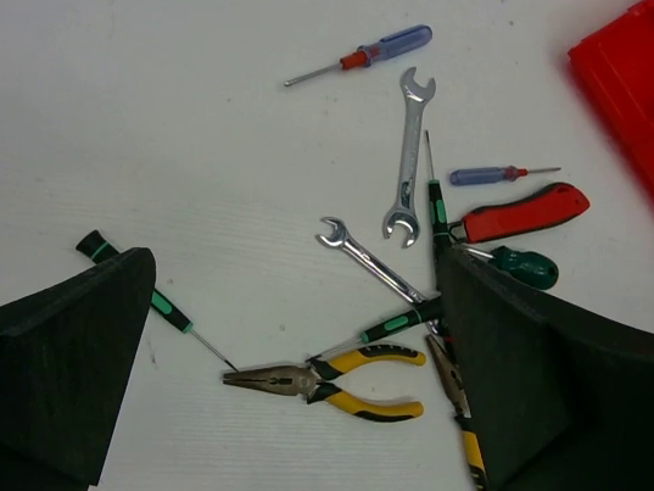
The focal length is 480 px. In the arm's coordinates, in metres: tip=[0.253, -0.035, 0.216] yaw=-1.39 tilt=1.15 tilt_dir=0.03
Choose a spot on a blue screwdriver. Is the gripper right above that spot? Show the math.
Blue screwdriver: pixel (412, 39)
Going straight down, the gripper lands at: (213, 294)
Error right in the image ≈ 0.173 m
Error up in the image ≈ 0.238 m
Image right, in the arm's axes = (cos(yaw), sin(yaw)) = (cos(-1.39), sin(-1.39)) = (0.180, -0.984)
Image up, in the arm's axes = (-sin(yaw), cos(yaw)) = (0.984, 0.180)
Move = error right × image right + error up × image up = 0.173 × (0.180, -0.984) + 0.238 × (0.984, 0.180) = (0.265, -0.127) m
Target = tip + move = (0.253, -0.035) + (0.265, -0.127) = (0.518, -0.162) m
Distance to move = √(0.265² + (-0.127)²) = 0.294 m
Lined up (within 0.02 m)? 0.294 ≥ 0.02, so no
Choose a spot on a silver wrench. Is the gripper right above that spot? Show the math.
Silver wrench: pixel (417, 95)
Going straight down, the gripper lands at: (213, 294)
Error right in the image ≈ 0.179 m
Error up in the image ≈ 0.185 m
Image right, in the arm's axes = (cos(yaw), sin(yaw)) = (cos(-1.39), sin(-1.39)) = (0.180, -0.984)
Image up, in the arm's axes = (-sin(yaw), cos(yaw)) = (0.984, 0.180)
Move = error right × image right + error up × image up = 0.179 × (0.180, -0.984) + 0.185 × (0.984, 0.180) = (0.214, -0.143) m
Target = tip + move = (0.253, -0.035) + (0.214, -0.143) = (0.467, -0.178) m
Distance to move = √(0.214² + (-0.143)²) = 0.257 m
Lined up (within 0.02 m)? 0.257 ≥ 0.02, so no
